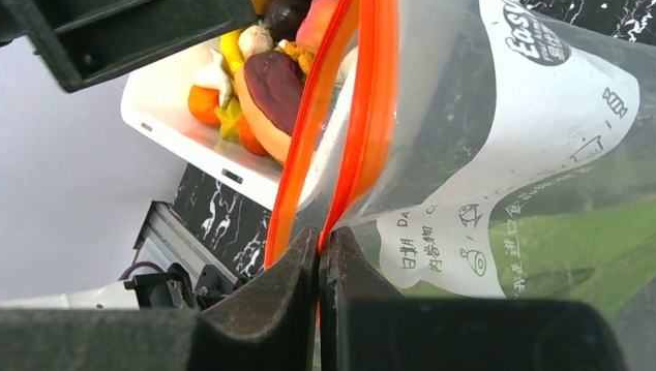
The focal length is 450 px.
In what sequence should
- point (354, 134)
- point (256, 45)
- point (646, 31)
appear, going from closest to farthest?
point (354, 134)
point (646, 31)
point (256, 45)

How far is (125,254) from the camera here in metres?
0.81

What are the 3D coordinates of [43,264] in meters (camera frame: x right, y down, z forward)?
(-0.448, 0.124, 0.724)

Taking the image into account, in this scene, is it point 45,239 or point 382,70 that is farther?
point 45,239

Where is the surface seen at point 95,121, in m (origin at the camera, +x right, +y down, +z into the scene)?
(-0.355, -0.098, 0.697)

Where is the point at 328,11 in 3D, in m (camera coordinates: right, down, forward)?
(0.001, -0.193, 0.495)

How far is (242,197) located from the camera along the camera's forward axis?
2.129ft

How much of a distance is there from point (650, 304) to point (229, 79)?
52.0cm

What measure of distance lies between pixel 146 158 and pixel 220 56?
262mm

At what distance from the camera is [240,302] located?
8.6 cm

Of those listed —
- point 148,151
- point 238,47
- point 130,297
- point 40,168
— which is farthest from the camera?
point 148,151

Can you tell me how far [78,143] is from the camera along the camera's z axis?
27.19 inches

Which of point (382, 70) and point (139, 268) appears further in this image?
point (139, 268)

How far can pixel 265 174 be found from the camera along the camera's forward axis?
0.41m

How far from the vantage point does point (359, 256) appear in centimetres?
11.4

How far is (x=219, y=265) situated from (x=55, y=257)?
29.1 centimetres

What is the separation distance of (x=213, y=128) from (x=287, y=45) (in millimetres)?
184

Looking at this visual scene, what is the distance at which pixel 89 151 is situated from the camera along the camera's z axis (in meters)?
0.71

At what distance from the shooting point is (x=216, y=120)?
648mm

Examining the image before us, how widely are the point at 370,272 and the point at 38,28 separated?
0.17 m

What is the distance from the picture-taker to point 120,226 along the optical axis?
0.79m

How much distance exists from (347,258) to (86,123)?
27.37 inches

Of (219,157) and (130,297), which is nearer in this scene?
(219,157)
